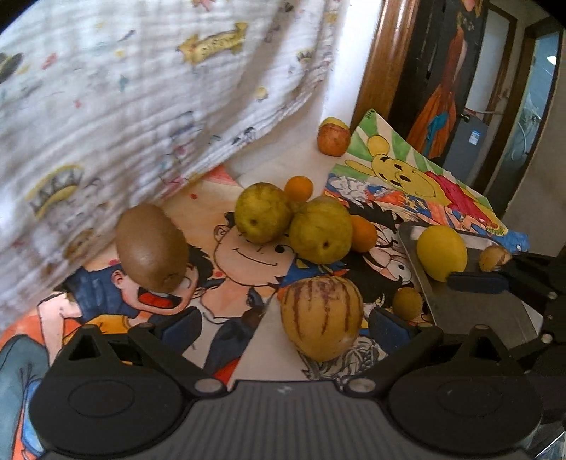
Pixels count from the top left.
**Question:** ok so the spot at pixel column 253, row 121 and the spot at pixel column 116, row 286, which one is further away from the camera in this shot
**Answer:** the spot at pixel column 253, row 121

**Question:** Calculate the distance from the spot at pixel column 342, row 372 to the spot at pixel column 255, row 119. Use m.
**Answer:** 0.26 m

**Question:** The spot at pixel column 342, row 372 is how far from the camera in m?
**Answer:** 0.15 m

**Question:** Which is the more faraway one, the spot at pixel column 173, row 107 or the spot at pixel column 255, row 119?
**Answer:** the spot at pixel column 255, row 119

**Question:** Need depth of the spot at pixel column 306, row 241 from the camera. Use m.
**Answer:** 0.20 m

